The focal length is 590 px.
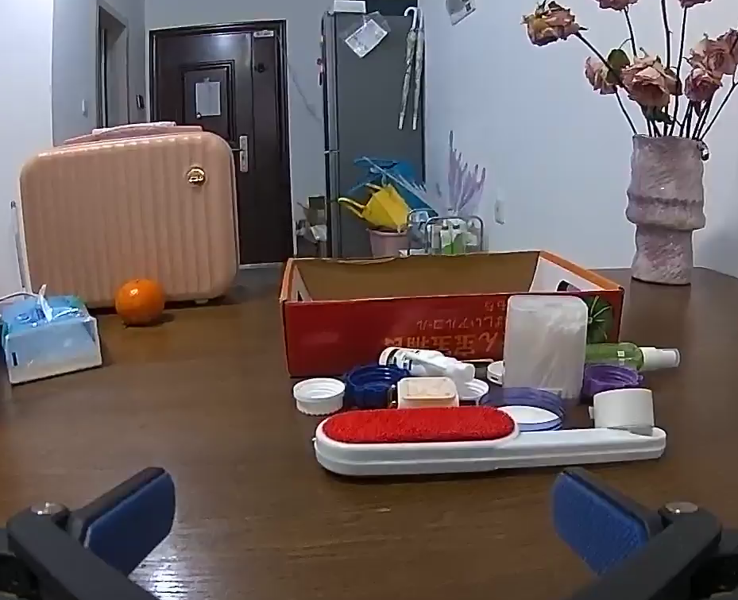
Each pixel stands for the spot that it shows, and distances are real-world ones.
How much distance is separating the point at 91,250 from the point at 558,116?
4.593ft

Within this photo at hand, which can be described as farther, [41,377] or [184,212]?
[184,212]

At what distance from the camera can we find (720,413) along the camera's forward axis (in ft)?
1.35

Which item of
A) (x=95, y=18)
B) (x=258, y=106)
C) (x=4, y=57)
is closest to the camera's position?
(x=4, y=57)

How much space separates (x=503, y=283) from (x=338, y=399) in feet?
1.21

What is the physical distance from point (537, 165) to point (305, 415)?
160.4 centimetres

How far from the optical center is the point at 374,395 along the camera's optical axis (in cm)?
44.5

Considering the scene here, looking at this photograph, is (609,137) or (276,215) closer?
(609,137)

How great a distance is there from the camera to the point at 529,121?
1877 mm

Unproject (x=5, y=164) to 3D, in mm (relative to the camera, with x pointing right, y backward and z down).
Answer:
(-1810, -2516, -696)

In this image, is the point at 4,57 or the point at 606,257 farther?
the point at 4,57

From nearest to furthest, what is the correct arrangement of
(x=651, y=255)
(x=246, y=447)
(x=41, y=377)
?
(x=246, y=447) → (x=41, y=377) → (x=651, y=255)

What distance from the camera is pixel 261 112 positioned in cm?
473.9

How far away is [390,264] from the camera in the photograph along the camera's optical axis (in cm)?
73.2

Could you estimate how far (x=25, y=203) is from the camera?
2.281 feet

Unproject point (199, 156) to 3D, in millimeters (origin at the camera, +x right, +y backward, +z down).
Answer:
(-218, -733, -188)

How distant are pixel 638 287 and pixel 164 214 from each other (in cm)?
70.0

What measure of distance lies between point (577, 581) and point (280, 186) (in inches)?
191.26

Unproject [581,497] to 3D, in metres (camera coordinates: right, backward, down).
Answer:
(0.047, -0.120, 0.043)

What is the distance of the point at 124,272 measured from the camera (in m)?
0.74

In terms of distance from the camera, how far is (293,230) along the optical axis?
4983 millimetres

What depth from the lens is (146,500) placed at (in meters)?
0.12

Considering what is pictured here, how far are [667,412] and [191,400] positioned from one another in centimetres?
38.7
